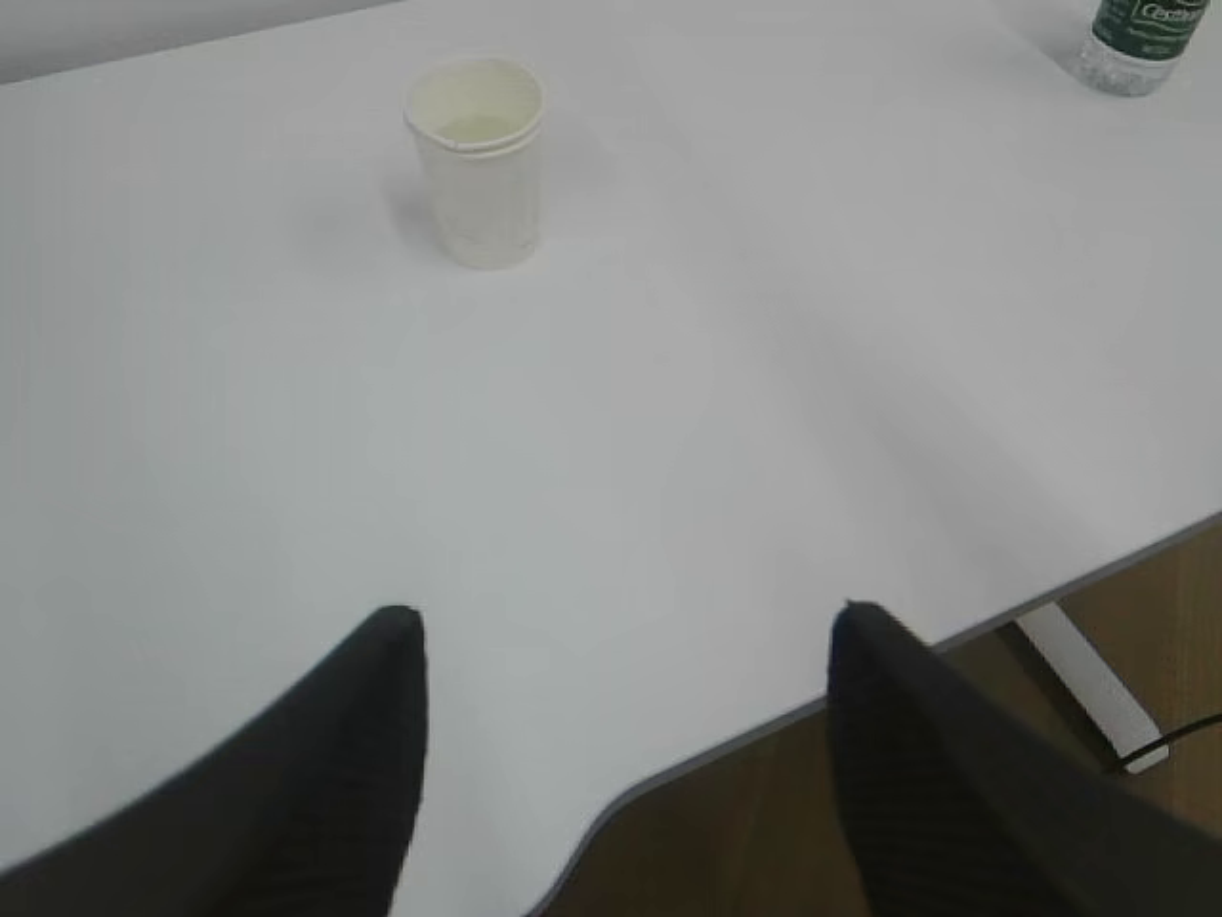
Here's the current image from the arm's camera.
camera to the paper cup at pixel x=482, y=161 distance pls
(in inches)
The depth of the paper cup at pixel x=482, y=161 is 17.3 in.
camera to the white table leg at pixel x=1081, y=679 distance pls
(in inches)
The depth of the white table leg at pixel x=1081, y=679 is 44.5 in.
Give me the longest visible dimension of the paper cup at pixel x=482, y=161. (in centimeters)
The actual length of the paper cup at pixel x=482, y=161 is close to 10.3 cm.
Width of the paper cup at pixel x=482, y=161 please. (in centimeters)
The span of the paper cup at pixel x=482, y=161 from edge to edge is 5.8 cm.
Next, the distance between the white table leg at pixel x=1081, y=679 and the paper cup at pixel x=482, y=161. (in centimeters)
The Euclidean distance from the white table leg at pixel x=1081, y=679 to the paper cup at pixel x=482, y=161 measures 102.1 cm.
